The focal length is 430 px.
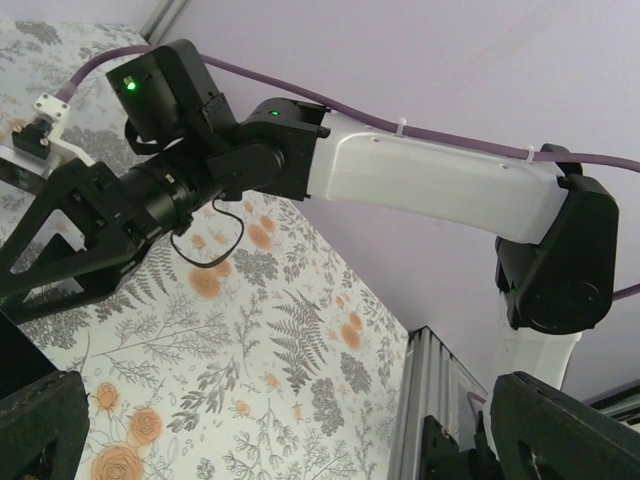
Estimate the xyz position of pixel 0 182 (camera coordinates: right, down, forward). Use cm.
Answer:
(-28.3, -5.1, 35.7)

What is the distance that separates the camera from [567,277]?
327 mm

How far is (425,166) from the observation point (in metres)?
0.31

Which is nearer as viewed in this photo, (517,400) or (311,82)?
(517,400)

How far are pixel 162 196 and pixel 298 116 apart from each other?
119mm

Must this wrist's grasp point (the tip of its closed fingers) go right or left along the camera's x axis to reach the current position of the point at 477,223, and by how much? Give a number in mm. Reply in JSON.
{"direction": "right", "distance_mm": 123}

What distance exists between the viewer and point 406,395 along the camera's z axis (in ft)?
2.20

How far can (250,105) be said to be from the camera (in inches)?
29.31

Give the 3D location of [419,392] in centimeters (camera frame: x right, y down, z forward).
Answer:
(15.2, 23.6, 68.5)

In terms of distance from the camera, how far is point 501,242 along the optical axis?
0.39 m

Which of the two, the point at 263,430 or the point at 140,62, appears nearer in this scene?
the point at 140,62

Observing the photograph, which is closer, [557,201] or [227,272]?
[557,201]

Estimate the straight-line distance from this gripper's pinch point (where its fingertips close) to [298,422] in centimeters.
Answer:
40.3

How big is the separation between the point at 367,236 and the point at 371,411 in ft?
1.05

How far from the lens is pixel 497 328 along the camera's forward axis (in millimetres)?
810

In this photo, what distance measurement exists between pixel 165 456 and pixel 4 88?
1.302 ft

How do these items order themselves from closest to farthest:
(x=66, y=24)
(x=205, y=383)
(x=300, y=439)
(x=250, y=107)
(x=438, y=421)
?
(x=205, y=383)
(x=300, y=439)
(x=66, y=24)
(x=438, y=421)
(x=250, y=107)

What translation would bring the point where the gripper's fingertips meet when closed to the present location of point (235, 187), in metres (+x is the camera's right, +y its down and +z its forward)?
(-0.057, -0.074, 0.228)

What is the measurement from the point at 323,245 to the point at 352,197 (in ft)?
1.33

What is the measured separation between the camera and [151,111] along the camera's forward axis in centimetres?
31.3

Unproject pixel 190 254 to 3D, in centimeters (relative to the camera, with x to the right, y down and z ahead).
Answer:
(-14.9, 1.7, 48.6)

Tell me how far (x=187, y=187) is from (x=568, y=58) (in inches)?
22.32

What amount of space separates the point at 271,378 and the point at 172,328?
0.13 metres

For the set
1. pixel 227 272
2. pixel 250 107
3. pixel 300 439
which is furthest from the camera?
pixel 250 107

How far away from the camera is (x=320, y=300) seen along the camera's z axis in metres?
0.63

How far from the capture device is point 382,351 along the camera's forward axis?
679 millimetres

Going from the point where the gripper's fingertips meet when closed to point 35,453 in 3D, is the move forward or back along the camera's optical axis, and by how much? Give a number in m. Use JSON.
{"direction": "back", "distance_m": 0.021}
